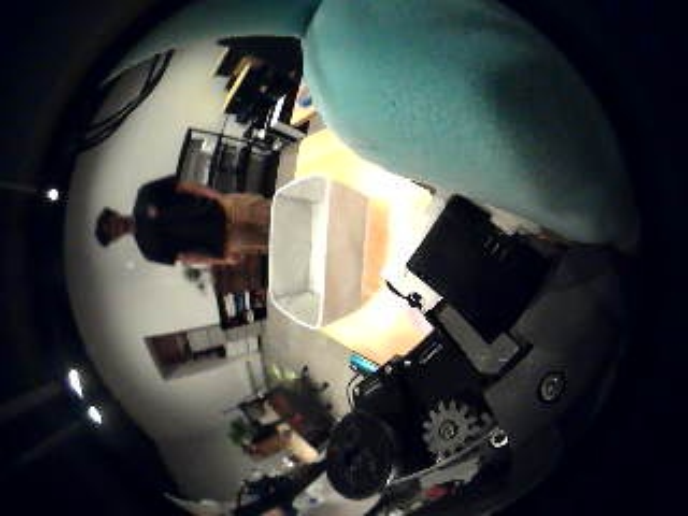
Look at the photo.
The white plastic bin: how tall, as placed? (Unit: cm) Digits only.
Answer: 15.9
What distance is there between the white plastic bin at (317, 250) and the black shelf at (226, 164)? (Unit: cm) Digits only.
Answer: 243.0
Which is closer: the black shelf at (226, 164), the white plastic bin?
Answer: white plastic bin
